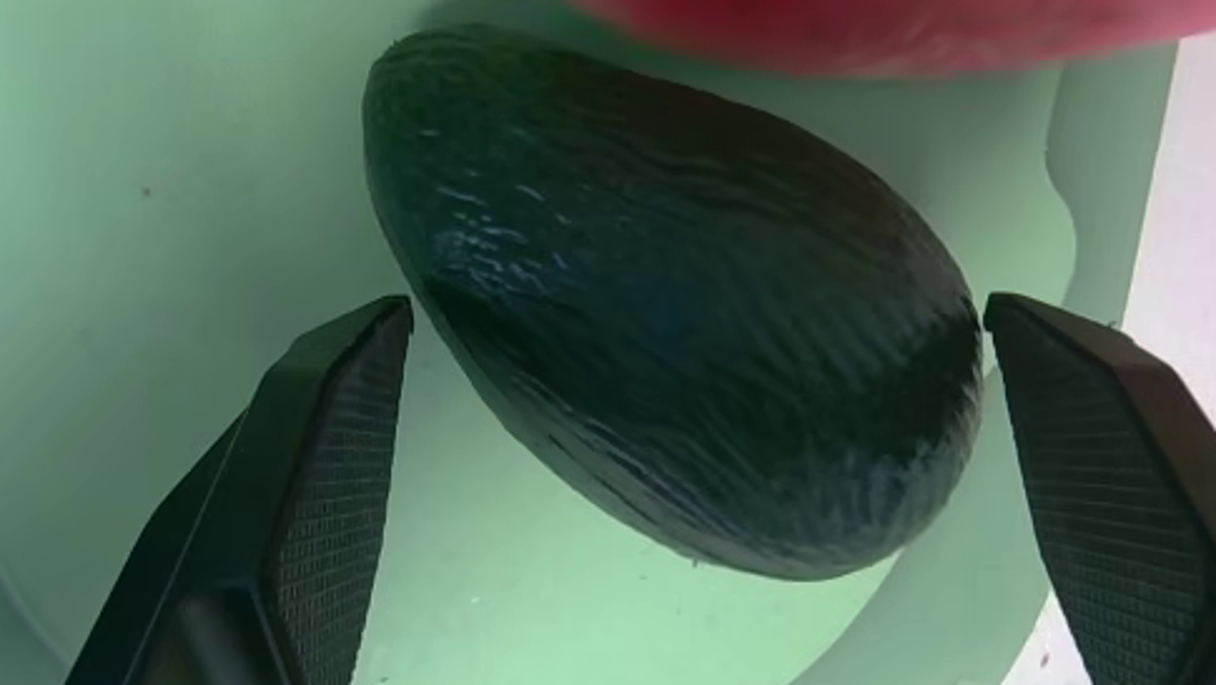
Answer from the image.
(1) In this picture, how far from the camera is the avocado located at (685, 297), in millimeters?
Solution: Depth: 111 mm.
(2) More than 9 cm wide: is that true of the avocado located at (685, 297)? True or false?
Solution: false
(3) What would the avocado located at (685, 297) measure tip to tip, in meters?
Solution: Looks like 0.080 m.
